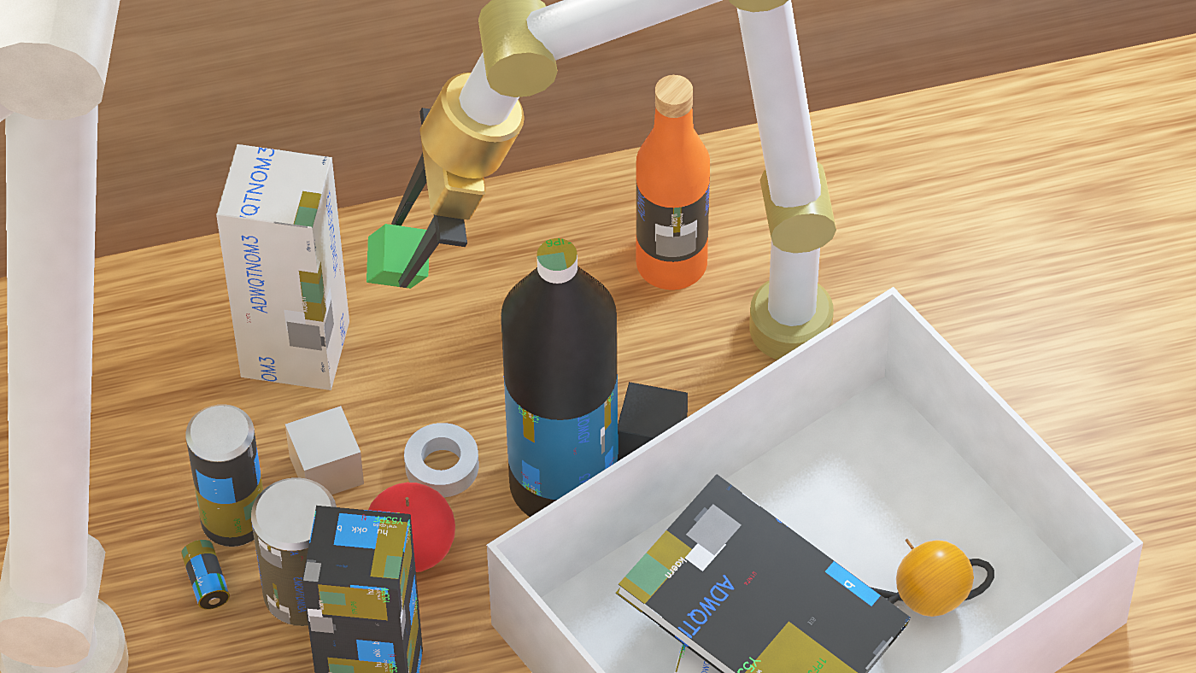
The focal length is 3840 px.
The battery located at (205,574) has a depth from the camera of 9.9 ft.
The camera sees the box located at (284,266) at a depth of 9.9 ft.
A string stretched from pixel (448,11) to the can located at (285,542) would measure 1.7 ft.
In this image, the depth of the can located at (285,542) is roughly 9.6 ft.
From the lens, pixel (448,11) is about 10.5 ft away.
